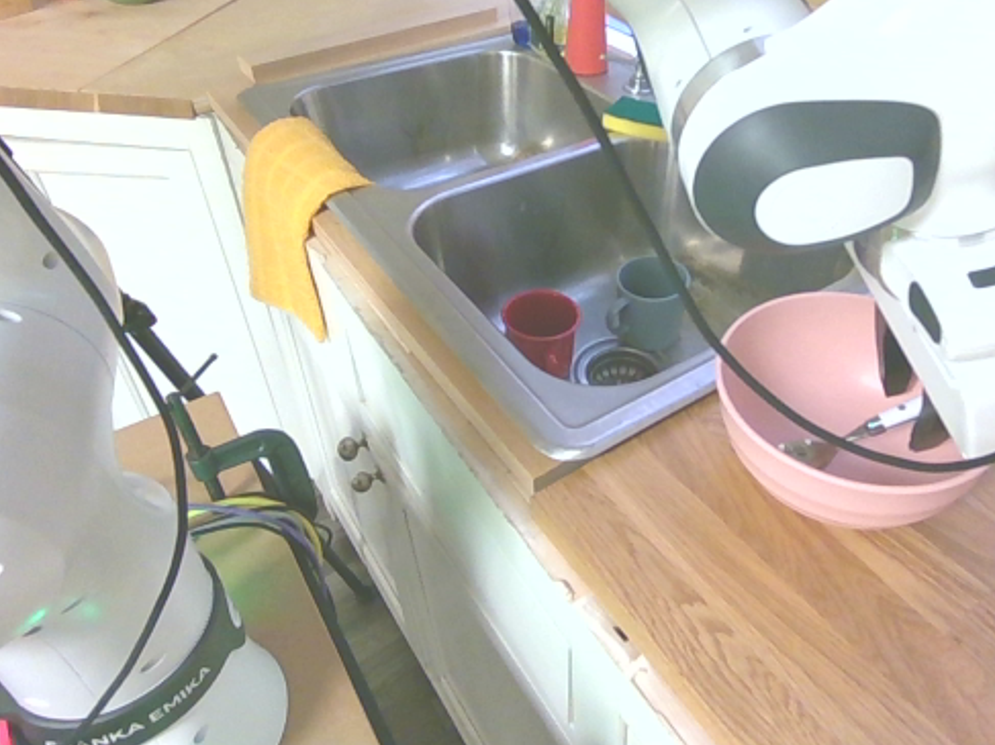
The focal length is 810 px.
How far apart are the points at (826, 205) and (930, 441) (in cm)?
25.3
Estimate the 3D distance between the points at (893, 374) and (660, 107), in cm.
28.3
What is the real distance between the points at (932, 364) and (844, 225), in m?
0.14
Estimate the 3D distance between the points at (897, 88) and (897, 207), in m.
0.05
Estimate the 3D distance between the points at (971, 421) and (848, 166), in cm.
16.2
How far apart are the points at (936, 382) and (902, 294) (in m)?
0.07
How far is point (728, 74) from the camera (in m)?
0.36
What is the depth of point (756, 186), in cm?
34.9
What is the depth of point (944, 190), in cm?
38.0
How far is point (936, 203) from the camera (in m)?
0.39
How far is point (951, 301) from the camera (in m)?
0.39
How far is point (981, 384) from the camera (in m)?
0.40
